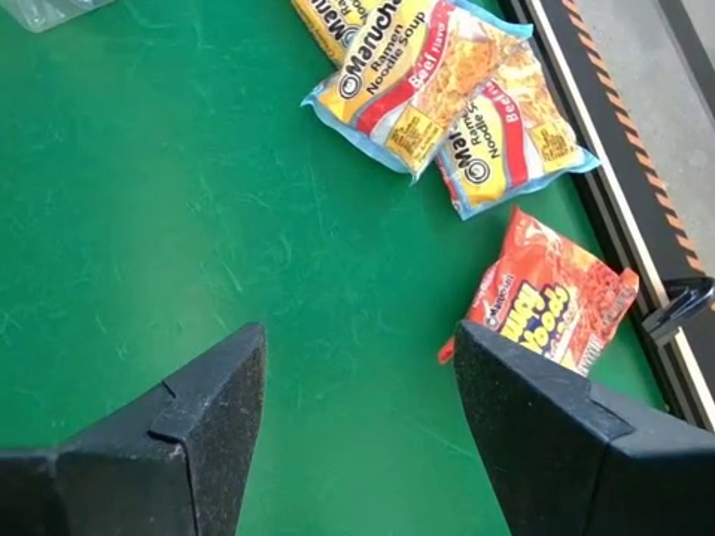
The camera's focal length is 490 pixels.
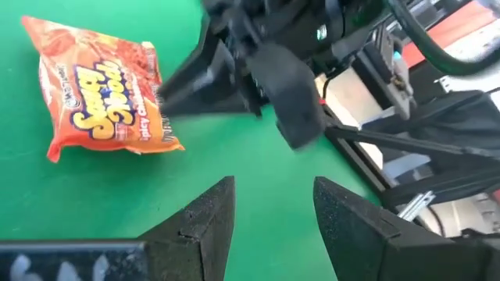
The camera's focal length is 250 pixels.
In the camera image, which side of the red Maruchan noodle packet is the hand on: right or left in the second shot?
Right
